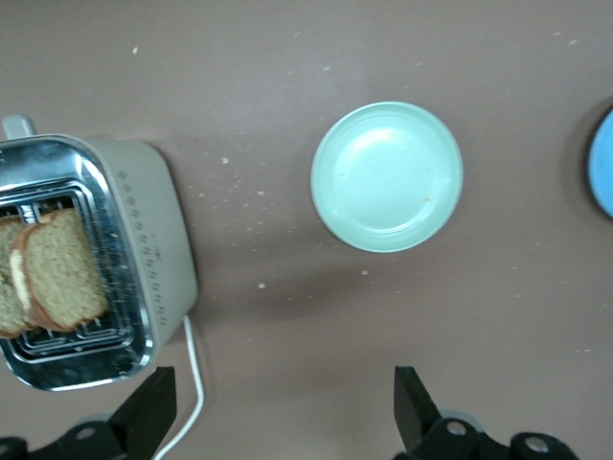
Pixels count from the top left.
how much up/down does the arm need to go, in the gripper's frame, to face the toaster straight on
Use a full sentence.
In the gripper frame, the vertical correction needed to align with the toaster is 0.034 m up.
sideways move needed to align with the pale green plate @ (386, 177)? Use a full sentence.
Laterally, the pale green plate lies away from the gripper tips by 0.115 m right.
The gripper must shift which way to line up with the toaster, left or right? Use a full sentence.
Relative to the gripper, the toaster is on the left.
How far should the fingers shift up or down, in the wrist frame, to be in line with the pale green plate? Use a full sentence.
From the hand camera's perspective, the pale green plate is offset from the gripper centerline by 0.109 m up.
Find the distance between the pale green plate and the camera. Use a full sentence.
From the viewpoint of this photo, the pale green plate is 0.510 m away.
